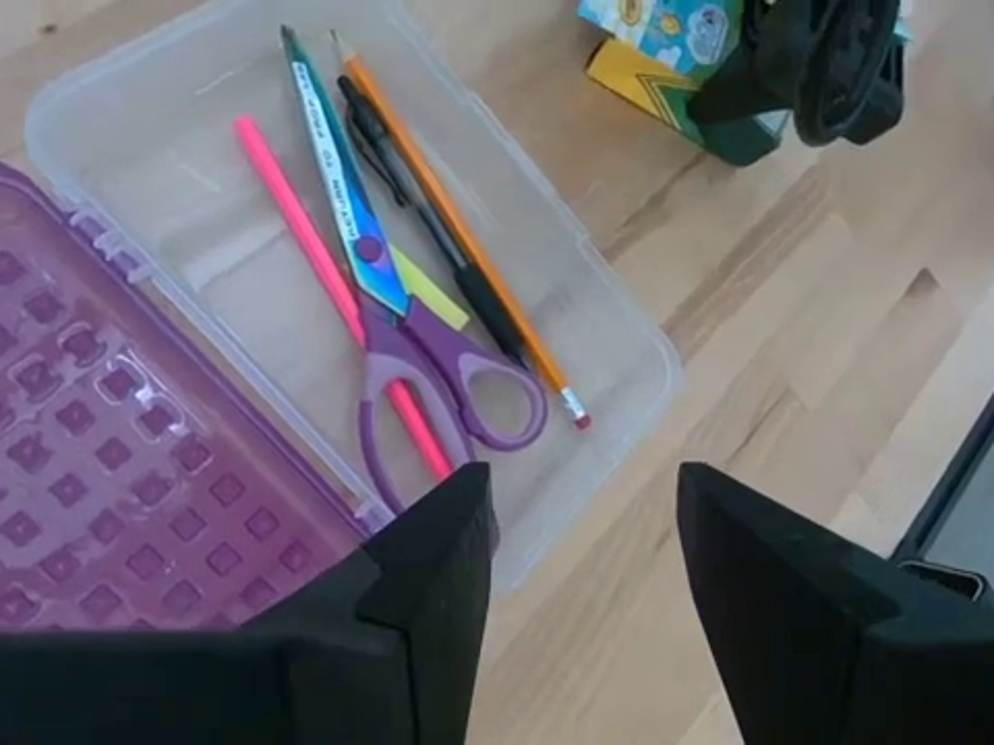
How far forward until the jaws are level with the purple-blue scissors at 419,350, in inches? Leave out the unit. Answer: 6
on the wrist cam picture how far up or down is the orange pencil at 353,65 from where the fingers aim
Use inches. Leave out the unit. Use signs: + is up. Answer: +3
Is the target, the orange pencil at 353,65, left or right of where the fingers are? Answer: left
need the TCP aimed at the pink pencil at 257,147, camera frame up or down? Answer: up
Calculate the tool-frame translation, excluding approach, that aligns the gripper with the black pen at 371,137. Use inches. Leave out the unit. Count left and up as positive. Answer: [+3, +2]
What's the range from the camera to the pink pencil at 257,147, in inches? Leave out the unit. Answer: 10
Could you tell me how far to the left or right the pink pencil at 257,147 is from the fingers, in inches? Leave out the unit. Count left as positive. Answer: +4
